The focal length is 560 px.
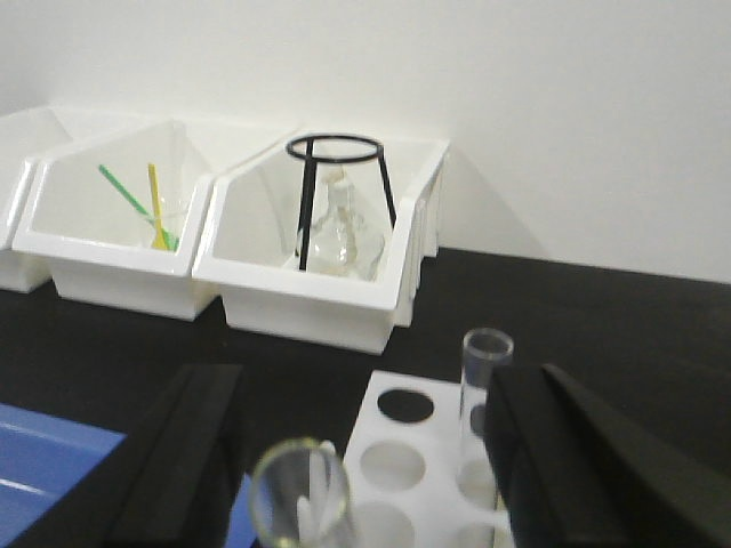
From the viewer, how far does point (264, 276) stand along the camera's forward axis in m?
0.399

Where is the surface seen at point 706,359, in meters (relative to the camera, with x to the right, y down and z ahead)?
(0.259, 0.077, 0.427)

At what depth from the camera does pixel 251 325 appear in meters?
0.443

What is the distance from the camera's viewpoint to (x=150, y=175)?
0.449 m

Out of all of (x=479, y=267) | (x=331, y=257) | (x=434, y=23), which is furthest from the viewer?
(x=479, y=267)

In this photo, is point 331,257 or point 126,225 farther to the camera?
point 126,225

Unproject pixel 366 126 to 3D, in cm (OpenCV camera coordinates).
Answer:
(0.4, -13.4, 57.3)

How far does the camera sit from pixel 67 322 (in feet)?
1.499

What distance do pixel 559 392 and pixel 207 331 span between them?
385 millimetres

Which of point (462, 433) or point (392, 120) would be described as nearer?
point (462, 433)

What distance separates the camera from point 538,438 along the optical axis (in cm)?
8.6

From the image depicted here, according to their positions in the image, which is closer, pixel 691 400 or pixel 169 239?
pixel 691 400

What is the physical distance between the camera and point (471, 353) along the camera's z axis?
17.5cm

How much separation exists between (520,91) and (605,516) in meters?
0.499

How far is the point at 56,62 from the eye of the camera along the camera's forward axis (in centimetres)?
63.5

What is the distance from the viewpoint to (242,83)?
58.9 centimetres

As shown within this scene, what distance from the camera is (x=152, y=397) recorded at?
1.231 feet

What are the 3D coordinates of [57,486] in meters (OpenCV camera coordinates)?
(-0.158, 0.119, 0.296)

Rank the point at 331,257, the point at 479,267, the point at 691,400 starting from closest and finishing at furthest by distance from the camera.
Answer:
the point at 691,400 < the point at 331,257 < the point at 479,267

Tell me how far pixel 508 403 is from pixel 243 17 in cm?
55.3

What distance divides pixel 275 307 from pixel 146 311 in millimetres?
121

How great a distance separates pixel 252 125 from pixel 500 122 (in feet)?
0.842

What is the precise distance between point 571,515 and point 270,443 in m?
0.292
